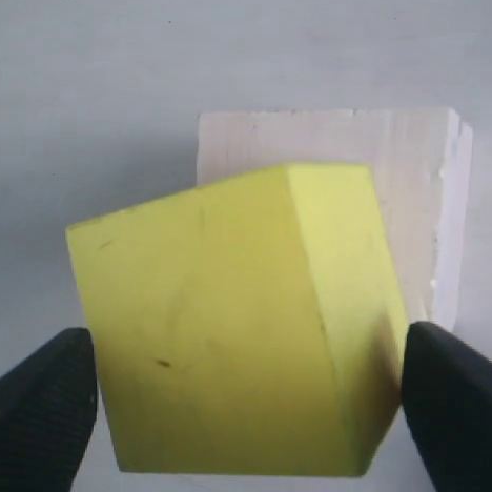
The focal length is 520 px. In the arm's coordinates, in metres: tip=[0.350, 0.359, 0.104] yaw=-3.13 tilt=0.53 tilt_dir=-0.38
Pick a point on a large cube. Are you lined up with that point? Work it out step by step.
Large cube: at (243, 305)
Spot straight below the gripper: (249, 364)
Error right in the image ≈ 0.005 m
Error up in the image ≈ 0.019 m
Image right, in the arm's axes = (cos(yaw), sin(yaw)) = (cos(-3.13), sin(-3.13)) = (-1.000, -0.012)
Image up, in the arm's axes = (-sin(yaw), cos(yaw)) = (0.012, -1.000)
Move = error right × image right + error up × image up = 0.005 × (-1.000, -0.012) + 0.019 × (0.012, -1.000) = (-0.005, -0.019) m
Target = tip + move = (0.350, 0.359) + (-0.005, -0.019) = (0.345, 0.340) m
Length of the move = √((-0.005)² + (-0.019)²) = 0.01965 m
Lined up (within 0.02 m)? 0.01965 < 0.02, so yes
